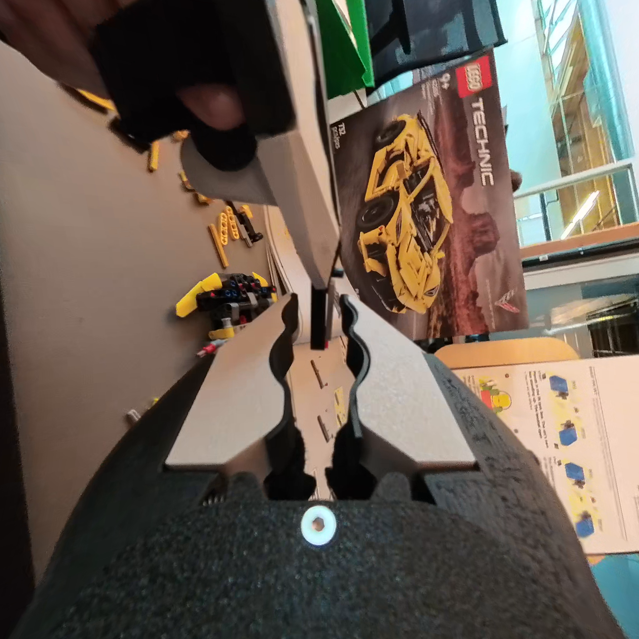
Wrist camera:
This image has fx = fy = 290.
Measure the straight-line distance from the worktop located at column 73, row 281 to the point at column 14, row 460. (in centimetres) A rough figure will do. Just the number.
10
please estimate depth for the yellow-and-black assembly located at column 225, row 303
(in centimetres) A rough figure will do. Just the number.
24
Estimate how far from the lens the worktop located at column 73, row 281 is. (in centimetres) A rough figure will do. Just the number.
17
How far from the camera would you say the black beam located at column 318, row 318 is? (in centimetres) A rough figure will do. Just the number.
15
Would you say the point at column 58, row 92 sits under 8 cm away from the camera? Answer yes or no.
No.
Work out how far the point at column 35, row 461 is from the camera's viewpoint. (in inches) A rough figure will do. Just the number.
6
